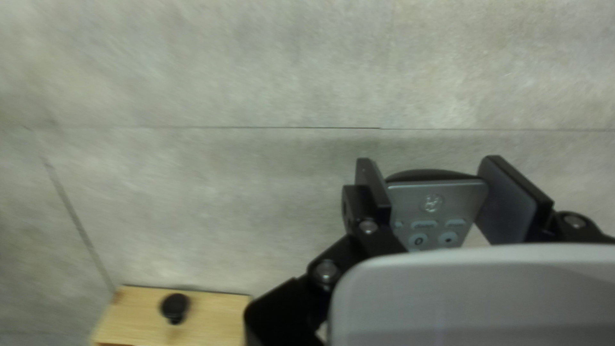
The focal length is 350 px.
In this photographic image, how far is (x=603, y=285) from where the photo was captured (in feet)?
0.237

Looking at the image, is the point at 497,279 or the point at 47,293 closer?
the point at 497,279

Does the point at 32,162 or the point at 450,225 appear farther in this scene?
the point at 32,162

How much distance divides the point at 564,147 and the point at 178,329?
418 millimetres

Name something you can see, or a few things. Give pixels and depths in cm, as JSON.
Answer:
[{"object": "remote", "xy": [437, 209], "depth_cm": 16.2}]

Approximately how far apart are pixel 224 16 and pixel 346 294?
0.746 feet

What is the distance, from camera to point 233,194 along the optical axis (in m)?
0.339

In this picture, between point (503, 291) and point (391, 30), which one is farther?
point (391, 30)

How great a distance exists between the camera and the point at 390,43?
0.827 ft

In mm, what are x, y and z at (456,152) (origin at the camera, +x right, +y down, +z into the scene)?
(133, -20, 302)

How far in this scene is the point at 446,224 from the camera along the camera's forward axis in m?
0.167

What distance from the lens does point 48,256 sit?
0.402 metres

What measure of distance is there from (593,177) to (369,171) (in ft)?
0.963

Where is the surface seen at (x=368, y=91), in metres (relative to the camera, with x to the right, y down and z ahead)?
(0.050, -0.066, 0.273)

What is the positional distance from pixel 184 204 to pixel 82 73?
0.145 metres

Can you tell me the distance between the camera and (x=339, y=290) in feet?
0.257

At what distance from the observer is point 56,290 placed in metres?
0.440

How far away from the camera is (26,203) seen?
1.162 ft
